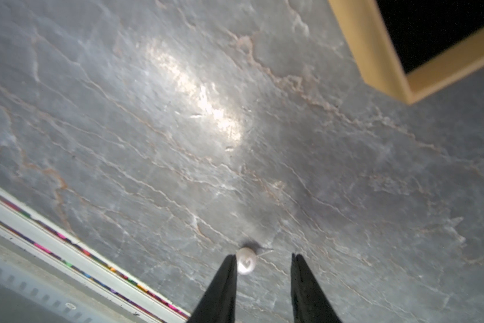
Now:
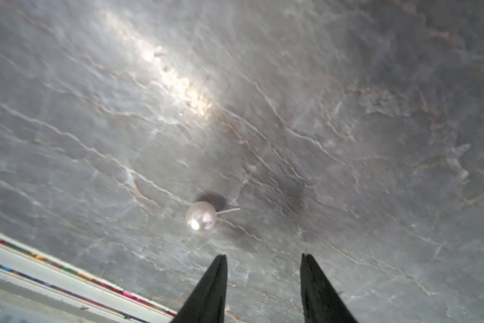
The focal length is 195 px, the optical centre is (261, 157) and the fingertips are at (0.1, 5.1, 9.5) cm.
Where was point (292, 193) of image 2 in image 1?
[316, 242]
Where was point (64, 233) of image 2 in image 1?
[138, 255]
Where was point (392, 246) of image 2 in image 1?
[403, 291]
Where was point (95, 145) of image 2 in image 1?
[175, 199]
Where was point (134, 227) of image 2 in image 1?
[190, 256]
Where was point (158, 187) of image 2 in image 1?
[214, 229]
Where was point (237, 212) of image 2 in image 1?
[271, 253]
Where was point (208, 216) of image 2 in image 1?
[250, 260]
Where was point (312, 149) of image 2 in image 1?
[332, 212]
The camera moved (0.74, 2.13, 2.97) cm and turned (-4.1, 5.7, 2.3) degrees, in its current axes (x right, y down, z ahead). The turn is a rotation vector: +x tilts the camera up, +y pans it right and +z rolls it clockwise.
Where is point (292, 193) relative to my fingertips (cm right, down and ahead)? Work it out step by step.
In image 1: (316, 242)
Lens distortion: small, but non-square pixels can throw off triangulation
Depth ≈ 8.9 cm
Right of the camera ≈ 1.4 cm
Down from the camera ≈ 1.5 cm
Offset = (right, down, depth) - fingertips = (1.4, 1.5, 8.9) - (0.1, 5.1, 9.5) = (1.3, -3.6, -0.6) cm
Would closing now pinch that exact spot? no
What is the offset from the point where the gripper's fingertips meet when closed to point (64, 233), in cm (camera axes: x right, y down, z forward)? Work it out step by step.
In image 1: (138, 255)
Lens distortion: small
With the camera's turn undone = (138, 255) rotated by (4.1, -5.7, -2.3) degrees = (118, 249)
Parallax in x = 118 - 64 = 54 px
Pixels from centre = 118 - 261 = -143 px
Depth = (focal length * move right - pixels from centre * move ahead) / parallax = (195 * 0.74 - (-143) * 2.97) / 54 = (144.3 - (-424.71)) / 54 = 569.01 / 54 = 10.5 cm
Right of the camera ≈ -10.7 cm
Down from the camera ≈ 3.9 cm
Offset = (right, down, depth) - fingertips = (-10.7, 3.9, 10.5) - (0.1, 5.1, 9.5) = (-10.8, -1.2, 1.0) cm
Would closing now pinch that exact spot? no
